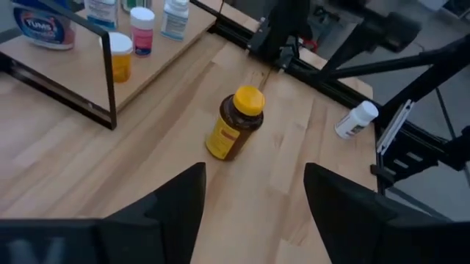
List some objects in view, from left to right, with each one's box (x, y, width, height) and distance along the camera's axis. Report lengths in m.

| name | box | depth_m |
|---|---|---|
| small white bottle | [161, 0, 28, 41] | 0.470 |
| brown bottle yellow cap | [233, 86, 32, 30] | 0.341 |
| small white bottle | [335, 101, 44, 38] | 0.532 |

